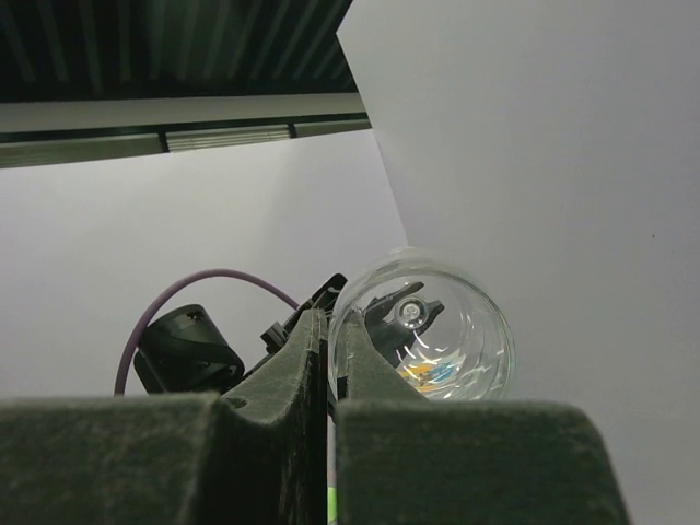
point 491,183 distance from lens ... 78.7 cm
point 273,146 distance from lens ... 98.9 cm
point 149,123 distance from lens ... 259.7 cm
